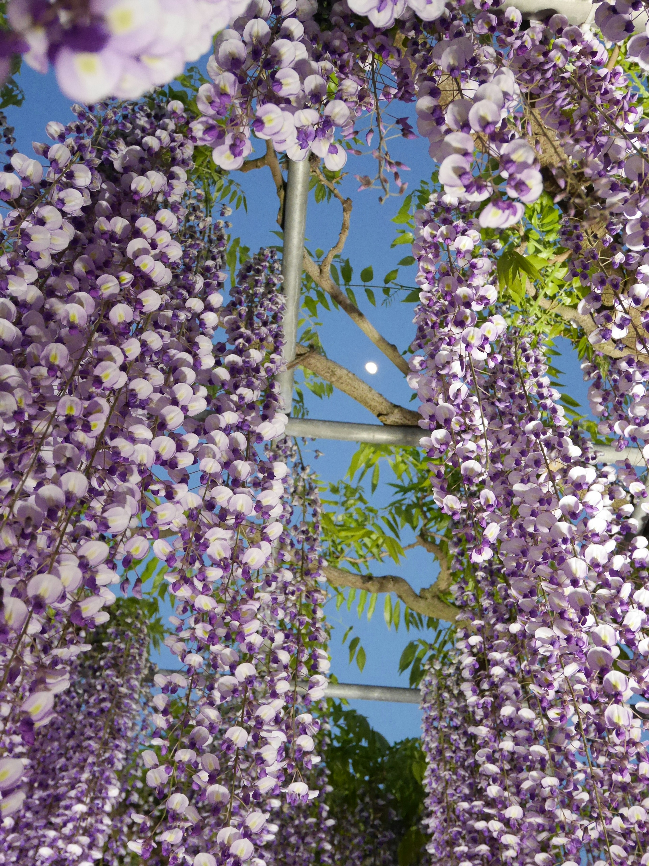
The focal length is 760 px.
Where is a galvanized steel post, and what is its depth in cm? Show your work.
Position in the image: (293, 266)
Opposite edges: (286, 413), (298, 162)
Apparent size = √((298 - 286)² + (413 - 162)²) = 251 px
True size ≈ 65.8 cm
Depth = focal length × true size / apparent size = 760 × 65.8 / 251 = 199.2 cm
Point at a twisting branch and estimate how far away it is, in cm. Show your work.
Position in the image: (326, 265)
Opposite edges: (269, 143), (407, 374)
Apparent size = √((407 - 269)² + (374 - 143)²) = 269 px
True size ≈ 77.4 cm
Depth = focal length × true size / apparent size = 760 × 77.4 / 269 = 218.7 cm
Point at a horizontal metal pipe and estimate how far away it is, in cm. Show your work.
Position in the image: (347, 691)
Opposite edges: (157, 670), (420, 696)
Apparent size = √((420 - 157)² + (696 - 670)²) = 264 px
True size ≈ 94.7 cm
Depth = focal length × true size / apparent size = 760 × 94.7 / 264 = 272.6 cm
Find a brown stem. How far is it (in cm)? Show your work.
Position in the image: (398, 588)
Opposite edges: (324, 569), (459, 612)
Apparent size = √((459 - 324)² + (612 - 569)²) = 142 px
True size ≈ 49.3 cm
Depth = focal length × true size / apparent size = 760 × 49.3 / 142 = 263.9 cm
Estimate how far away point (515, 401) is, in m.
1.881
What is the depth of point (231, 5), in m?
0.984
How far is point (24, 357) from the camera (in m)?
1.429
